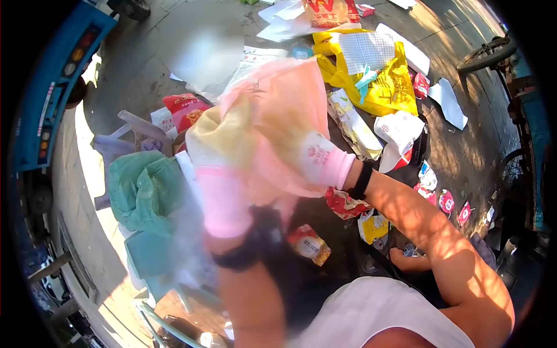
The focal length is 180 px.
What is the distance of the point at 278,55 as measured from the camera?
50.3cm

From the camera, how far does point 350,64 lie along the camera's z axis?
446 millimetres

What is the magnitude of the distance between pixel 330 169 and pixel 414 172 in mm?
518

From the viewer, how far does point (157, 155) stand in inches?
16.82

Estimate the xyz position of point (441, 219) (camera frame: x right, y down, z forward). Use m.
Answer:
(0.289, 0.064, 0.228)

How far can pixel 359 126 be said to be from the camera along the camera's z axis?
51.8cm

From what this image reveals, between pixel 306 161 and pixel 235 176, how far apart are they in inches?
6.13

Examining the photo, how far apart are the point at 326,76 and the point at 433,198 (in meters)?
0.644

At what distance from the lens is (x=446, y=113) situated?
0.498 meters

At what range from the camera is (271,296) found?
229 millimetres

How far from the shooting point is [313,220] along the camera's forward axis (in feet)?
2.067

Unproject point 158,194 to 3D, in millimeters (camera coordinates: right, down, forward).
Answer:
(-351, 27, 408)

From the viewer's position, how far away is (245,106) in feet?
0.595

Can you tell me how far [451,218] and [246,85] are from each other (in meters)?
0.995

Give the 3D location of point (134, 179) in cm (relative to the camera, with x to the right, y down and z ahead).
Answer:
(-41.0, -1.4, 35.7)

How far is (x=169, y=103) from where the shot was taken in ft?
1.413

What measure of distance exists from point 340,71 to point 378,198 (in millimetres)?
419

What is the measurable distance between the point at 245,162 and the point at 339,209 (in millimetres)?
472
